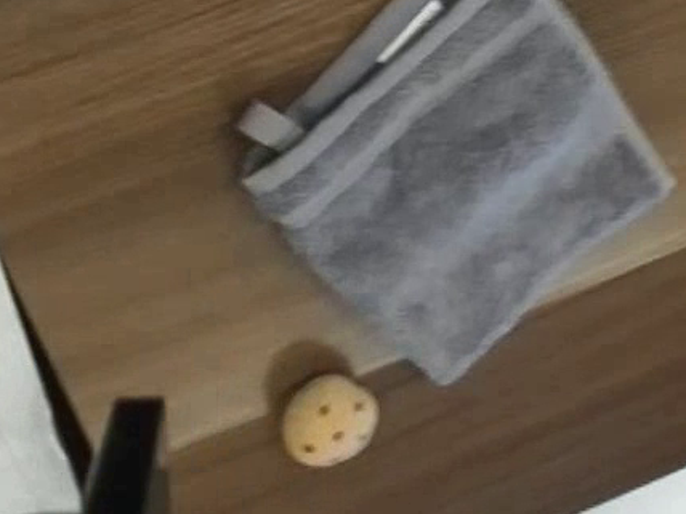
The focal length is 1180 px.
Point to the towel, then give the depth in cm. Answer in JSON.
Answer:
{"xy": [468, 172], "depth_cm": 61.1}

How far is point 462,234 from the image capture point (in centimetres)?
62.2

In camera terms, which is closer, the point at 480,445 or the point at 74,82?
the point at 74,82

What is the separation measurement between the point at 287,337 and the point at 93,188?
135mm

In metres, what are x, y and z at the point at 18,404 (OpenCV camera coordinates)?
(-0.372, 0.169, 1.325)

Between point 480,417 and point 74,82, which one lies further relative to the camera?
point 480,417

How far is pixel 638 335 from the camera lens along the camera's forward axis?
27.50 inches

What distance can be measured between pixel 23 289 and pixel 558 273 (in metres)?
0.285

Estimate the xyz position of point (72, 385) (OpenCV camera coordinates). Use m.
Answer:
(-0.140, 0.067, 0.603)

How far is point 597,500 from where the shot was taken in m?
0.745

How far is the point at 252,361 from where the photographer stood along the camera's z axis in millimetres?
627

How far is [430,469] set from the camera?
693 millimetres

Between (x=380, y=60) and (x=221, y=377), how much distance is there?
18.6cm

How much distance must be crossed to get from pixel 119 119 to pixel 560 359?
0.296m

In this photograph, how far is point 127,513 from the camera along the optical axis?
0.409 ft

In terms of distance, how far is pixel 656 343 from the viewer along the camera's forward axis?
2.312ft

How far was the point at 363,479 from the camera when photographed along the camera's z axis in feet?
2.233
